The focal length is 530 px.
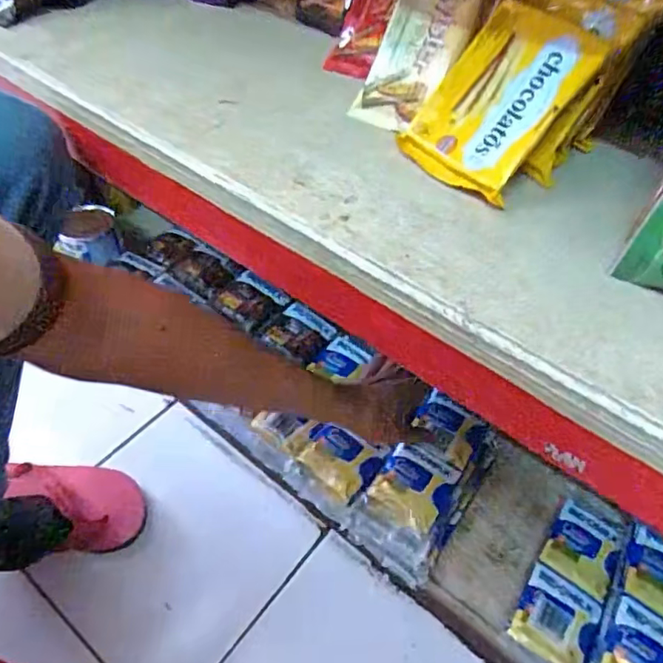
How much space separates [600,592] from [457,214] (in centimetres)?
46.8

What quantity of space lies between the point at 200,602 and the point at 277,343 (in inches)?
12.68

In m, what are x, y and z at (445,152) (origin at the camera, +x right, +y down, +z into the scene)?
(0.080, -0.125, 0.359)

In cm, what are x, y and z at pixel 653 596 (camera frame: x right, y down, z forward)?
(31.8, 26.0, 51.2)

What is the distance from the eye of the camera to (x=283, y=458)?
62.1cm

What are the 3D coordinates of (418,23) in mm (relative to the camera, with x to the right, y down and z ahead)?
(66, -232, 384)

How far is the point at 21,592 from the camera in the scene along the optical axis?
649mm

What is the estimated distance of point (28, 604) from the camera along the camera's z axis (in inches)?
25.41

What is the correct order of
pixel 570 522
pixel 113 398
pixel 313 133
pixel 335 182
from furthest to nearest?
1. pixel 113 398
2. pixel 570 522
3. pixel 313 133
4. pixel 335 182

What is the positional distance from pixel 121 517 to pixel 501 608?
1.559 ft

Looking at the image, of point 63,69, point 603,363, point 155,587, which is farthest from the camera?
point 155,587

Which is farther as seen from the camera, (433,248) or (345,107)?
(345,107)

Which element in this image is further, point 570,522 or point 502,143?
point 570,522

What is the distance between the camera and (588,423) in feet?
0.83

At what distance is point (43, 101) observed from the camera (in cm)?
43.9

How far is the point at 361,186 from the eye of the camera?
14.18 inches

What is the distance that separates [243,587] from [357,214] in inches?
20.82

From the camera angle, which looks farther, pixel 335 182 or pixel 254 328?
pixel 254 328

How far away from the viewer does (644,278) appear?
11.51 inches

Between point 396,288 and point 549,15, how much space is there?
0.22 m

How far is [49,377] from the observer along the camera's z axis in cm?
79.5

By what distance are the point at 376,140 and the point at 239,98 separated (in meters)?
0.13

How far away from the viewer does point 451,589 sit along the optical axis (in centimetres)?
60.0
